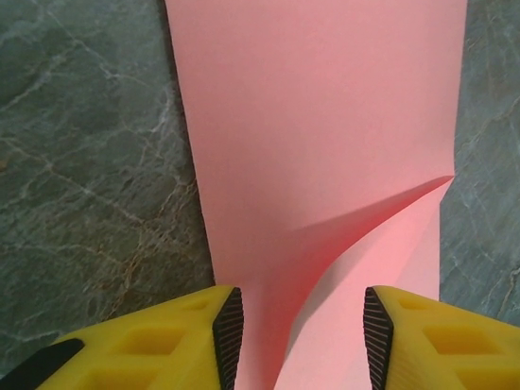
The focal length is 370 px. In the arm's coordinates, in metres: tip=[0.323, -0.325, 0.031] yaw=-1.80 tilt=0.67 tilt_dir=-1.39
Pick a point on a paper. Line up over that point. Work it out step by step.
Paper: at (312, 78)
Going straight down, the gripper lands at: (272, 278)
Offset right in the image ≈ 0.014 m
Offset up in the image ≈ 0.056 m
Image right, in the arm's axes = (cos(yaw), sin(yaw)) = (cos(-1.80), sin(-1.80)) = (-0.227, -0.974)
Image up, in the arm's axes = (-sin(yaw), cos(yaw)) = (0.974, -0.227)
Move = offset right · image right + offset up · image up = 0.014 · (-0.227, -0.974) + 0.056 · (0.974, -0.227) = (0.051, -0.026) m
Target = tip + move = (0.323, -0.325) + (0.051, -0.026) = (0.374, -0.351) m
Length of the move = √(0.051² + (-0.026)²) = 0.057 m
Lined up before moving (within 0.02 m)? 0.057 ≥ 0.02, so no
